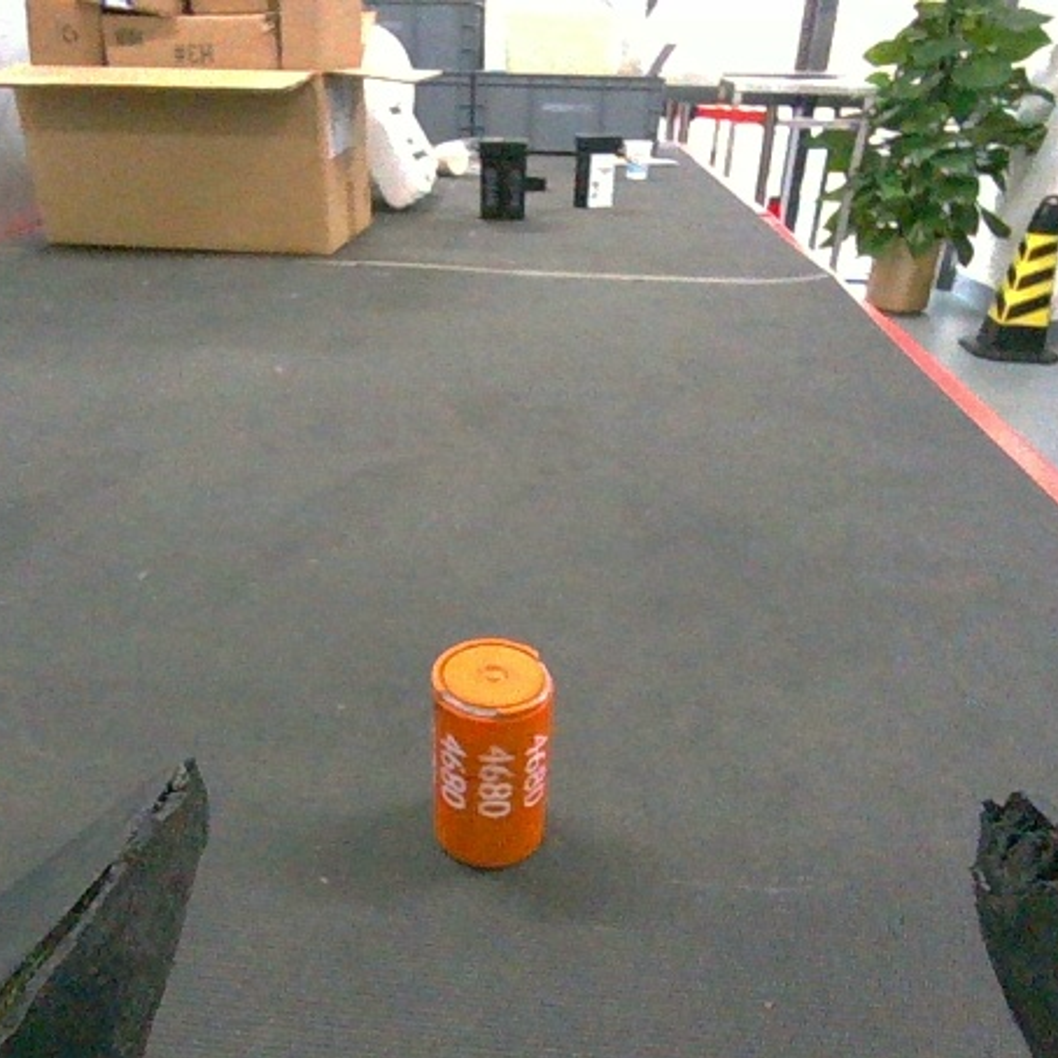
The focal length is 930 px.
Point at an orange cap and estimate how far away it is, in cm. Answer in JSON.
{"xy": [490, 753], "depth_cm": 33.7}
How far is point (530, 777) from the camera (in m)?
0.350
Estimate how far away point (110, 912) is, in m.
0.077
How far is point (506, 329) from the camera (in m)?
1.065
